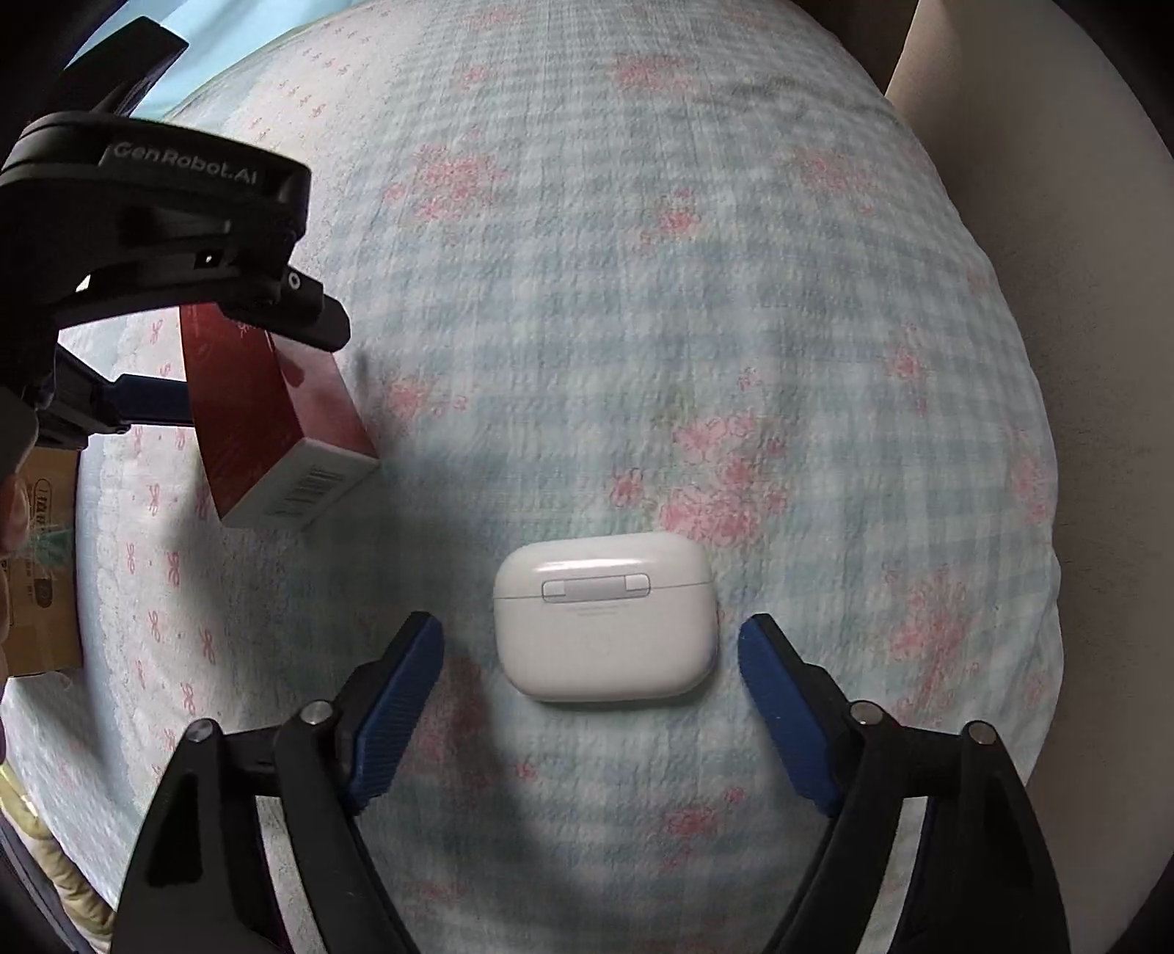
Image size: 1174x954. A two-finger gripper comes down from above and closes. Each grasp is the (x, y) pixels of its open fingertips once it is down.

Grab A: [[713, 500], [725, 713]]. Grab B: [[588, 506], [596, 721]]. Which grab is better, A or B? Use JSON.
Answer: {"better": "B", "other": "slips"}

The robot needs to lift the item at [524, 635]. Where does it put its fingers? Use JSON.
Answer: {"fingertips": [[595, 498], [611, 729]]}

